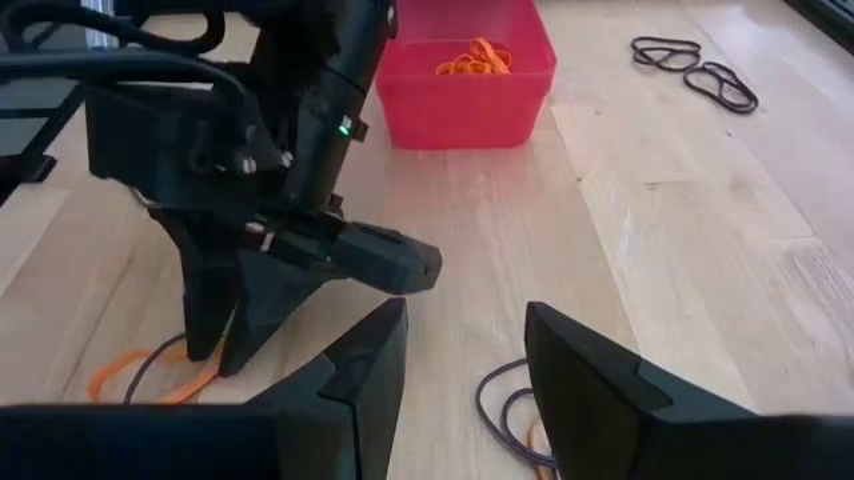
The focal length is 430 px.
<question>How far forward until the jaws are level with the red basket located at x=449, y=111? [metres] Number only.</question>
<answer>0.224</answer>
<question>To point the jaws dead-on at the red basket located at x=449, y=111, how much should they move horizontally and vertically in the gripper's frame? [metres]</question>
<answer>0.001 to the right and 0.034 up</answer>
